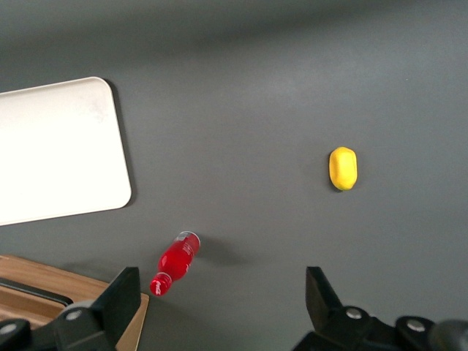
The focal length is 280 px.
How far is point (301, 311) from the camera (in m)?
0.593
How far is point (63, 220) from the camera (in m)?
0.590
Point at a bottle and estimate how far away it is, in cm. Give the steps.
Pixel: (176, 259)
Edges: (163, 254), (185, 272)
Span in pixels = sqrt((185 - 163)**2 + (272 - 254)**2) = 28 px
Real span ~ 4.8 cm
Depth = focal length * real span / span in pixels = 280 * 4.8 / 28 = 48.0 cm
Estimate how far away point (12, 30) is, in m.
0.552
